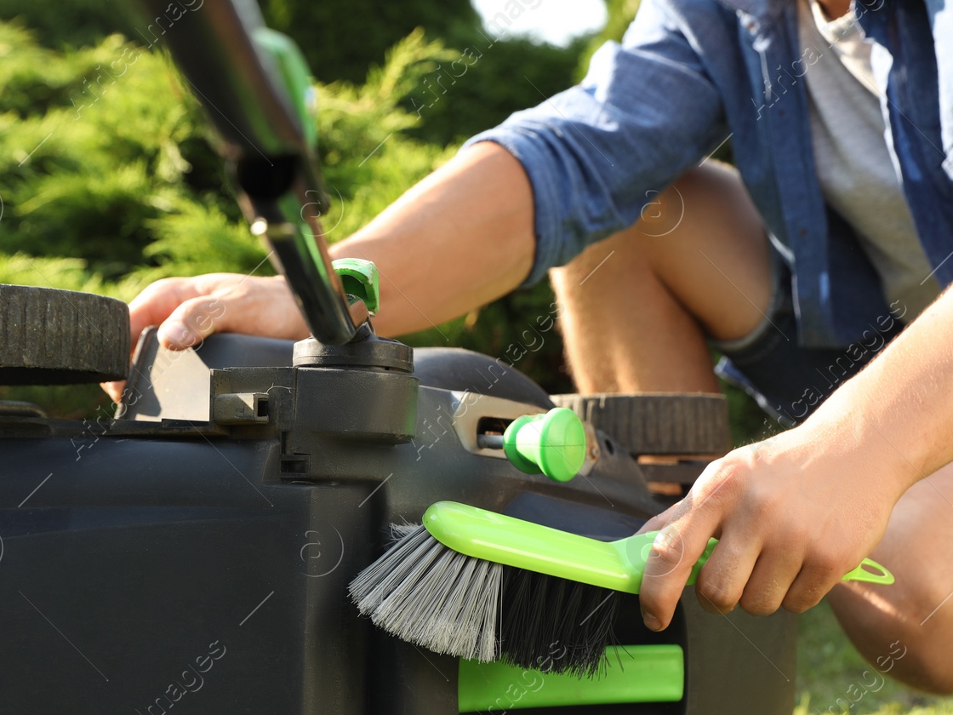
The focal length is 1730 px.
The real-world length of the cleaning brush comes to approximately 28.0 cm.
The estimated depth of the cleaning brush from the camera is 91.0 cm.
